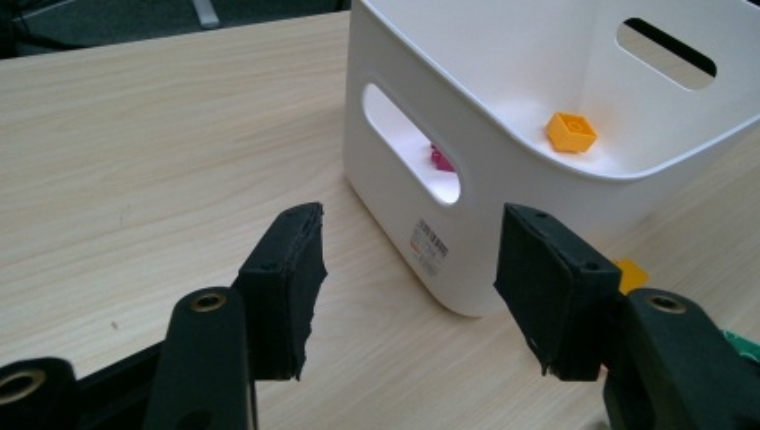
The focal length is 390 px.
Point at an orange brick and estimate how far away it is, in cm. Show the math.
Position in the image: (572, 131)
Endpoints: (570, 113), (570, 153)
Size in pixels = 153 - 113 = 40 px
Real size ~ 3.8 cm
Distance from the camera = focal length * real size / size in pixels = 390 * 3.8 / 40 = 37.0 cm
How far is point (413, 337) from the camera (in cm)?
24.1
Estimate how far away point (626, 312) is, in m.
0.068
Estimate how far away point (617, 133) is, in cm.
34.9
